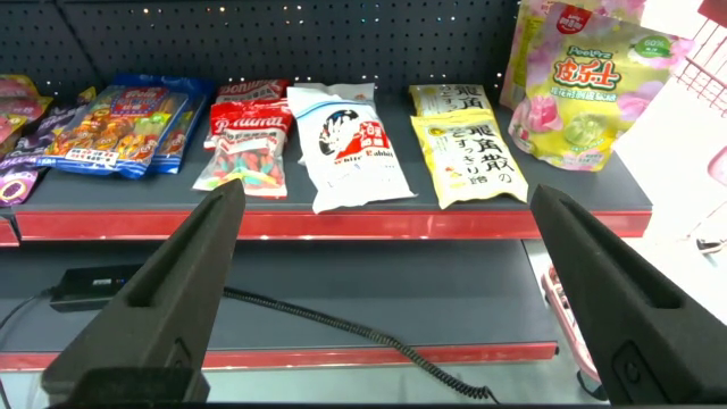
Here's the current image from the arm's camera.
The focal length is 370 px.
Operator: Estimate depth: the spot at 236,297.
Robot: about 0.797 meters
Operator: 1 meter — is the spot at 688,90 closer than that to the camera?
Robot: yep
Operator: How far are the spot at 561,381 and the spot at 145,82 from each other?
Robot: about 0.949 meters
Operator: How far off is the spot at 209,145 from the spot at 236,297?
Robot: about 0.377 meters
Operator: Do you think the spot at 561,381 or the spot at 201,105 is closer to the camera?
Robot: the spot at 201,105
